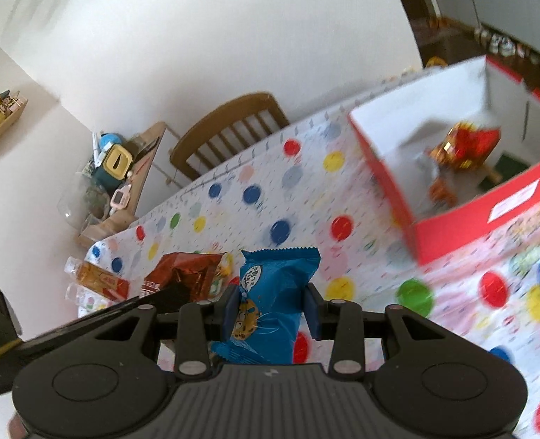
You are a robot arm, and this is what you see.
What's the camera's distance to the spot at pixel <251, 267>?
The spot at pixel <251, 267> appears at a camera distance of 14.8 cm.

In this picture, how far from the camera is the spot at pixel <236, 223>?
The estimated depth of the spot at pixel <236, 223> from the camera is 51.0 cm.

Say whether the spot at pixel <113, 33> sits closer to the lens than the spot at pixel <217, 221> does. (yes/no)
No

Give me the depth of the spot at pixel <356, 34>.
The picture puts the spot at pixel <356, 34> at a depth of 90.8 cm.

